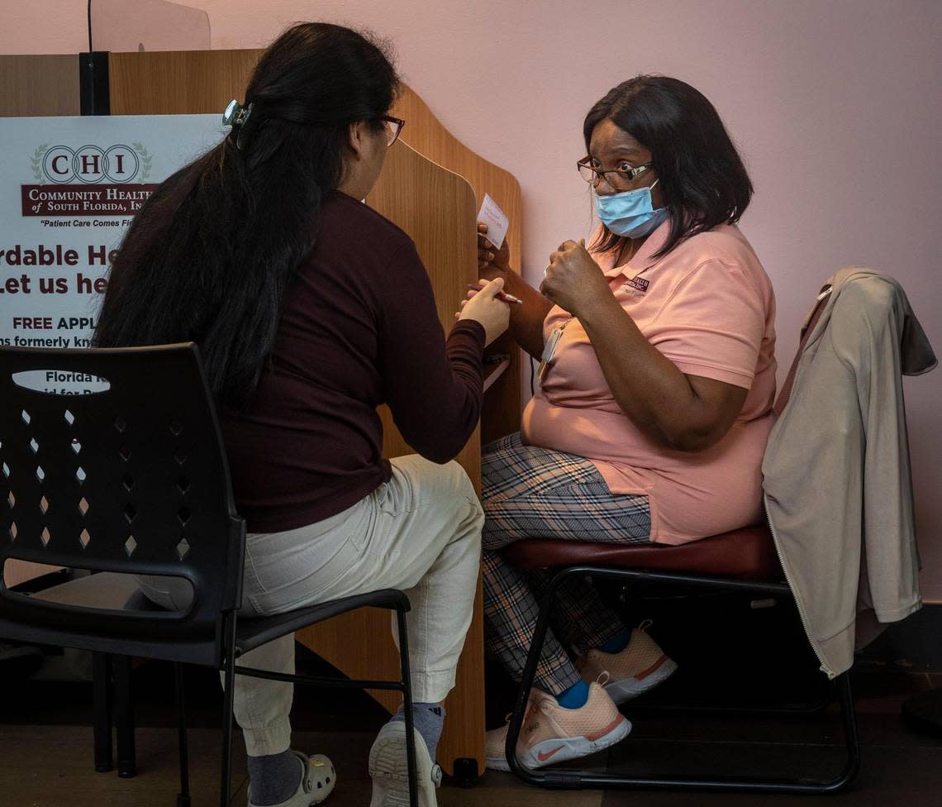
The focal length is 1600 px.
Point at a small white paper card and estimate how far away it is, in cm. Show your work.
Position in the image: (493, 222)
Edge pixels: (485, 193), (500, 247)
Apparent size = √((500 - 485)² + (247 - 193)²) = 56 px
Actual size ≈ 10.2 cm
Depth = focal length × actual size / apparent size = 1600 × 10.2 / 56 = 291.4 cm
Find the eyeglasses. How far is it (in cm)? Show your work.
Position in the image: (610, 176)
Edge pixels: (579, 172), (646, 169)
Apparent size = √((646 - 579)² + (172 - 169)²) = 67 px
Actual size ≈ 11.7 cm
Depth = focal length × actual size / apparent size = 1600 × 11.7 / 67 = 279.4 cm
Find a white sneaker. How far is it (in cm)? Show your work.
Position in the image: (559, 731)
Edge pixels: (484, 752), (624, 715)
Apparent size = √((624 - 484)² + (752 - 715)²) = 145 px
Actual size ≈ 25.1 cm
Depth = focal length × actual size / apparent size = 1600 × 25.1 / 145 = 277.0 cm
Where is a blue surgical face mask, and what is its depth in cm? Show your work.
Position in the image: (630, 212)
Edge pixels: (596, 209), (667, 216)
Apparent size = √((667 - 596)² + (216 - 209)²) = 71 px
Actual size ≈ 12.5 cm
Depth = focal length × actual size / apparent size = 1600 × 12.5 / 71 = 281.7 cm
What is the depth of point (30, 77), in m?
2.987
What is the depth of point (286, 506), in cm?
226.8
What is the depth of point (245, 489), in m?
2.259
